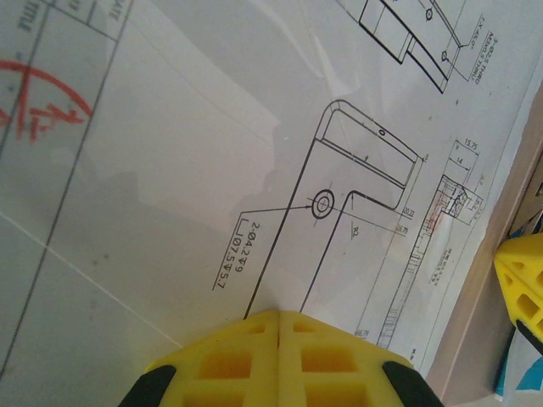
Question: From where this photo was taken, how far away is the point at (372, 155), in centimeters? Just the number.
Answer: 10.1

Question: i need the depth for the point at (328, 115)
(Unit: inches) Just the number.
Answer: 3.4

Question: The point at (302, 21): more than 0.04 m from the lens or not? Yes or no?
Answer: yes

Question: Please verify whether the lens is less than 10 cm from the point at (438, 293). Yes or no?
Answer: no

